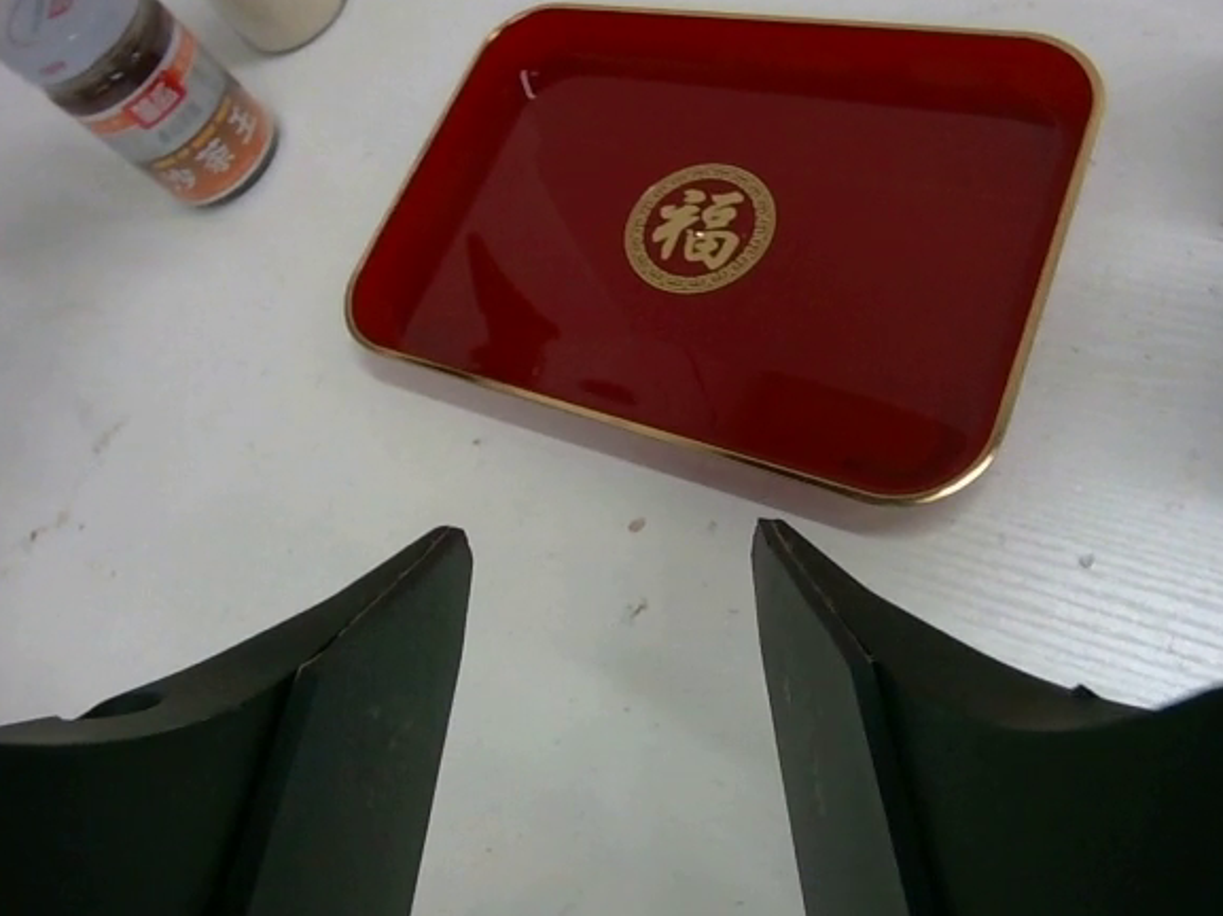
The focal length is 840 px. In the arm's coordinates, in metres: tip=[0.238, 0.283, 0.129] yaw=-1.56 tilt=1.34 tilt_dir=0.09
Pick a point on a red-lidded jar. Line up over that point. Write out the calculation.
Red-lidded jar: pixel (90, 39)
Going straight down, the gripper lands at: (742, 654)
Offset right in the picture ≈ -0.215 m
Offset up in the picture ≈ 0.227 m
Picture right, in the arm's axes = (cos(yaw), sin(yaw)) = (cos(-1.56), sin(-1.56)) = (0.011, -1.000)
Picture up, in the arm's axes = (-sin(yaw), cos(yaw)) = (1.000, 0.011)
Move = offset right · picture right + offset up · picture up = -0.215 · (0.011, -1.000) + 0.227 · (1.000, 0.011) = (0.225, 0.217) m
New position = tip + move = (0.238, 0.283) + (0.225, 0.217) = (0.463, 0.500) m
Distance to move = √(0.225² + 0.217²) = 0.313 m
Lined up already (within 0.02 m)? 0.313 ≥ 0.02, so no
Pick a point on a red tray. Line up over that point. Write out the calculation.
Red tray: pixel (745, 236)
Going straight down, the gripper lands at: (742, 654)
Offset right in the picture ≈ 0.013 m
Offset up in the picture ≈ 0.144 m
Picture right, in the arm's axes = (cos(yaw), sin(yaw)) = (cos(-1.56), sin(-1.56)) = (0.011, -1.000)
Picture up, in the arm's axes = (-sin(yaw), cos(yaw)) = (1.000, 0.011)
Move = offset right · picture right + offset up · picture up = 0.013 · (0.011, -1.000) + 0.144 · (1.000, 0.011) = (0.144, -0.011) m
New position = tip + move = (0.238, 0.283) + (0.144, -0.011) = (0.382, 0.272) m
Distance to move = √(0.144² + (-0.011)²) = 0.144 m
Lined up already (within 0.02 m)? 0.144 ≥ 0.02, so no
